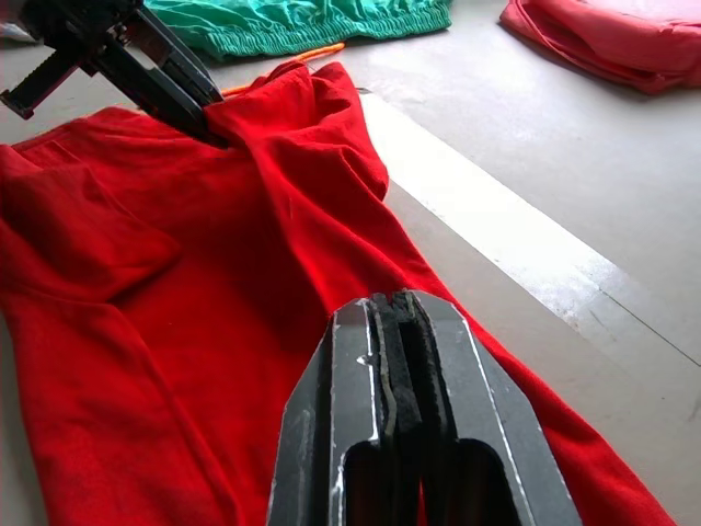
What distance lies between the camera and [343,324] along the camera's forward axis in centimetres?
7.7

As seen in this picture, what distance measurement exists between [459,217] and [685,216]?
0.147 meters

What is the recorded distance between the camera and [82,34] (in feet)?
0.606

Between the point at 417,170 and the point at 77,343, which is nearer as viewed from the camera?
the point at 77,343

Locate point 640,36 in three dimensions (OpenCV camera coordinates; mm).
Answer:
(255, -197, 374)

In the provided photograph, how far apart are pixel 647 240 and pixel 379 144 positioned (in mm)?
178

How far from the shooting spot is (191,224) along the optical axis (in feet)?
0.734

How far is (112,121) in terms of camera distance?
274mm

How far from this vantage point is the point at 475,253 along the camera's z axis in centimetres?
24.0

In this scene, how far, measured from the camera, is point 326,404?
0.063 meters

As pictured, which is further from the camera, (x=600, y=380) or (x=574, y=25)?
(x=574, y=25)

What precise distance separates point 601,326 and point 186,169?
24.2 centimetres

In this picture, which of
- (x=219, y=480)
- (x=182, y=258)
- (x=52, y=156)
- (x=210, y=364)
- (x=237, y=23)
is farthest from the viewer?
(x=237, y=23)

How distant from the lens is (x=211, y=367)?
0.568ft

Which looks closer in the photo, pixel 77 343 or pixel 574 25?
pixel 77 343

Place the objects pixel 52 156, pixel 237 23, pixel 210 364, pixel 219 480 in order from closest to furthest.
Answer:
1. pixel 219 480
2. pixel 210 364
3. pixel 52 156
4. pixel 237 23

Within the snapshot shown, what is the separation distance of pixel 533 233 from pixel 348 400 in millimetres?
221

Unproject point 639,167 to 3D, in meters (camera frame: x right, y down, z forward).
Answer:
(0.204, -0.066, 0.301)

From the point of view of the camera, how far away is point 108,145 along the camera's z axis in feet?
0.847

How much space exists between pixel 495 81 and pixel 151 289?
325 millimetres

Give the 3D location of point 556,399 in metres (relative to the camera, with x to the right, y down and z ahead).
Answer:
(0.083, 0.056, 0.171)

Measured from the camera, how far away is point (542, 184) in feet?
0.926

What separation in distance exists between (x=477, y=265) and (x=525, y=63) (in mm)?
263
